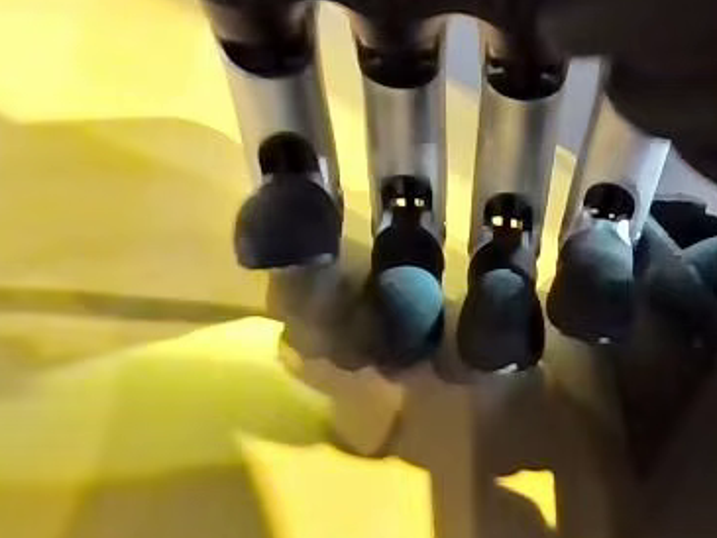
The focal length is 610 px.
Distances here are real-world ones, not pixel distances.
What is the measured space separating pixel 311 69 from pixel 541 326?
0.059 meters

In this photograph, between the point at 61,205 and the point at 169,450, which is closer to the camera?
the point at 169,450

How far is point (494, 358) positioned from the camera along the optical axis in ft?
0.363

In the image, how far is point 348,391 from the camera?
10.2 cm

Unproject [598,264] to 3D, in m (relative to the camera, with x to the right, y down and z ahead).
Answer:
(0.044, -0.002, 0.111)

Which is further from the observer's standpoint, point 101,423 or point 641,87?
point 101,423

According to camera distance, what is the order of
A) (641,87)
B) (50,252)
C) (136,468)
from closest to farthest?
(641,87) < (136,468) < (50,252)

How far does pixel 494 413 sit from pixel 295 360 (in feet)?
0.123

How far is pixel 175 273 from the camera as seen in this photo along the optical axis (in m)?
0.111

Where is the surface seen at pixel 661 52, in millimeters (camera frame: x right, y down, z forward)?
(23, -16, 46)

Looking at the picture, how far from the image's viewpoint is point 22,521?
6.9cm

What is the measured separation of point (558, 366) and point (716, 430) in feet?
0.163

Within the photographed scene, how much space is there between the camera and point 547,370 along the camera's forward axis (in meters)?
0.128

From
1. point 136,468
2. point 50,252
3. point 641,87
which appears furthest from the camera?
point 50,252

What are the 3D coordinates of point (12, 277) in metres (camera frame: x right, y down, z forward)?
(-0.048, 0.002, 0.099)

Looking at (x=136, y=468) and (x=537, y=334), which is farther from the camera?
(x=537, y=334)

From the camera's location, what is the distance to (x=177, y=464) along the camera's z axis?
0.079 m

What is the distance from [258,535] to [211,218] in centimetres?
6.8

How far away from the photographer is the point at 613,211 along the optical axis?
11.6cm

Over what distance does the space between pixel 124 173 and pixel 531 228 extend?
0.251ft

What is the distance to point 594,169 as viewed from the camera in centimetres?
11.5

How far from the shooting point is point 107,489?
0.241 ft
